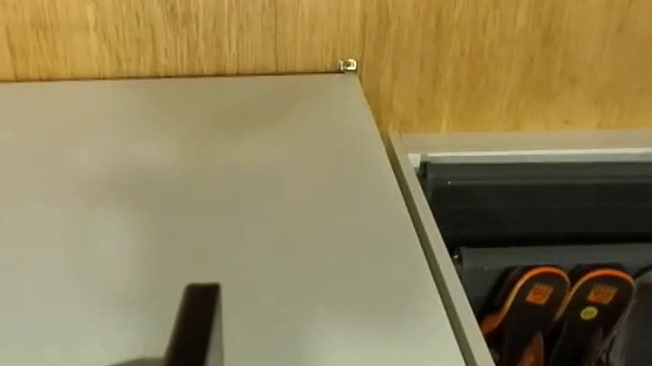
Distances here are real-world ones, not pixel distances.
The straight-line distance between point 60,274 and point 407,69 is sixty-nine centimetres.
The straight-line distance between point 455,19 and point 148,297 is seventy-one centimetres.
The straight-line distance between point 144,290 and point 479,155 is sixty-seven centimetres.
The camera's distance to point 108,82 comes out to one hundred seventeen centimetres.
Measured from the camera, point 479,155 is one hundred twenty-two centimetres away.
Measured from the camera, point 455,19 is one hundred nineteen centimetres away.
